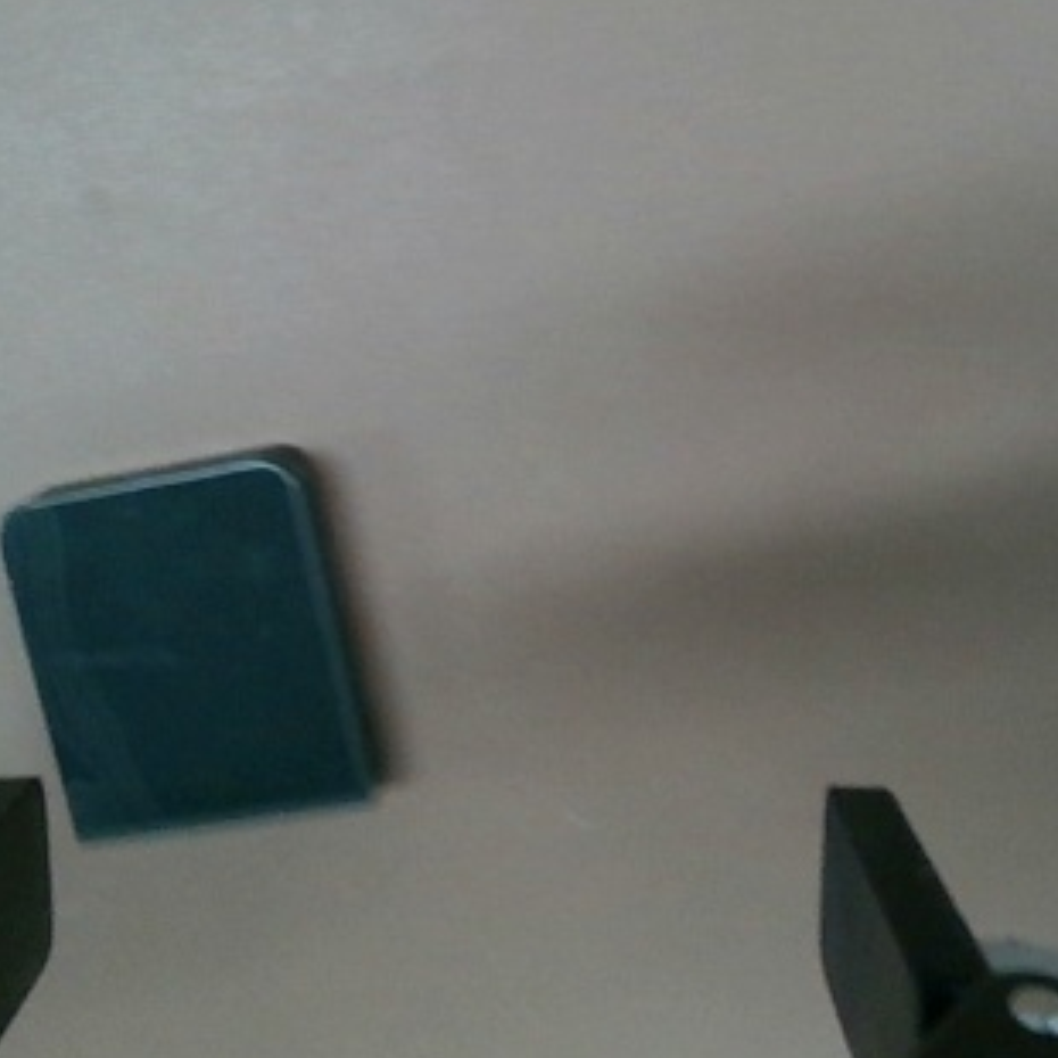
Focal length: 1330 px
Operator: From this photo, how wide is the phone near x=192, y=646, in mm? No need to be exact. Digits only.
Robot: 75
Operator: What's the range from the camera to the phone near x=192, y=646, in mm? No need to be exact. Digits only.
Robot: 298
